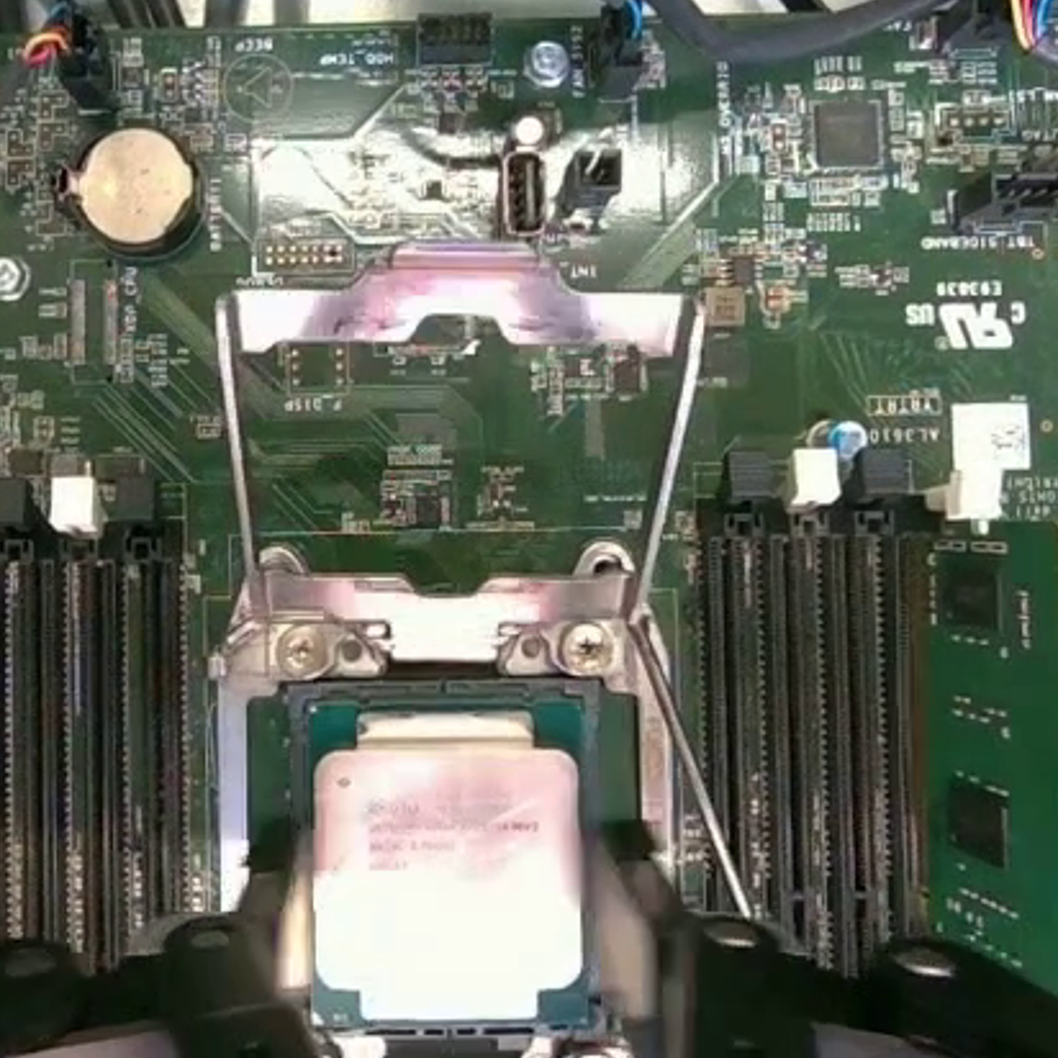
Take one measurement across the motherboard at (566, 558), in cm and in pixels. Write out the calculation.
True size ≈ 16.6 cm
Edge pixels: (559, 1028), (576, 19)
Size in the image = √((576 - 559)² + (1028 - 19)²) = 1009 px
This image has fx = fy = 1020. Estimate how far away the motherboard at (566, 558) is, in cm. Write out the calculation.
Depth = focal length × true size / size in the image = 1020 × 16.6 / 1009 = 16.8 cm
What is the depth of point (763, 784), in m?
0.17
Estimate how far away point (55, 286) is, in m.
0.18
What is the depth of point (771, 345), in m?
0.17
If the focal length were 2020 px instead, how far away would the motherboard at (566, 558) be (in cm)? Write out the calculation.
Depth = focal length × true size / size in the image = 2020 × 16.6 / 1009 = 33.2 cm
